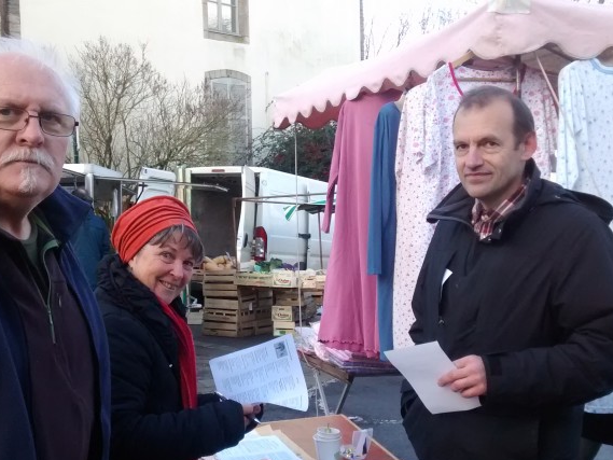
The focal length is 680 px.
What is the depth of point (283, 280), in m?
9.078
